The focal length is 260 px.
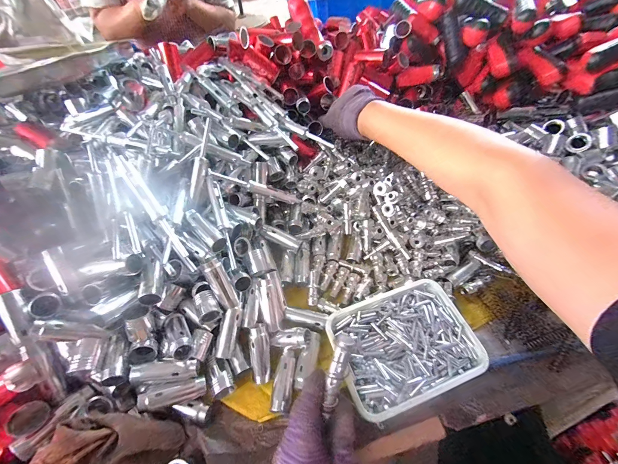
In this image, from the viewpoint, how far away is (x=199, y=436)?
298 mm

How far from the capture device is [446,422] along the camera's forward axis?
320 millimetres

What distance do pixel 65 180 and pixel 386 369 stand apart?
0.493 m

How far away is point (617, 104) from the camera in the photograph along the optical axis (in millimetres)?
493

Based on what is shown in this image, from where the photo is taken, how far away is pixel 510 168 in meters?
0.237

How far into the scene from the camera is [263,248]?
41.8 centimetres

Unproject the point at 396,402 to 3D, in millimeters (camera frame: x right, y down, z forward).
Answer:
(99, 193, 297)

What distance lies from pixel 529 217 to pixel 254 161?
1.188ft

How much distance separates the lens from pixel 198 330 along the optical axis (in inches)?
13.14

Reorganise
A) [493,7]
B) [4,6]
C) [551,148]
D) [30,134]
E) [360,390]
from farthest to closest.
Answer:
[4,6] → [493,7] → [551,148] → [30,134] → [360,390]

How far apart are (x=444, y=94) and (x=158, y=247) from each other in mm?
683

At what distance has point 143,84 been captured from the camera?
1.517 ft

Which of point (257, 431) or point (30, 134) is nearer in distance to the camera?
point (257, 431)

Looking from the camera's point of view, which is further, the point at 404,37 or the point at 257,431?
the point at 404,37

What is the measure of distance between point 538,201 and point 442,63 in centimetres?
49.9

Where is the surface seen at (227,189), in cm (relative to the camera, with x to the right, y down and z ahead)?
(-12.2, -6.3, 39.2)

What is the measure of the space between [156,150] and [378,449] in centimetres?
47.8

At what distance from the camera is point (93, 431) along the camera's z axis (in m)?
0.258

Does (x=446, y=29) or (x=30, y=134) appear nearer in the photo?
(x=30, y=134)

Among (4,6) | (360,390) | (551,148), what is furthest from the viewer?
(4,6)

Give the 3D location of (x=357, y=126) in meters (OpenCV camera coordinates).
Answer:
(0.074, -0.161, 0.401)

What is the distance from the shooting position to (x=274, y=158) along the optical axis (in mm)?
458

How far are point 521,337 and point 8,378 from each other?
2.024ft
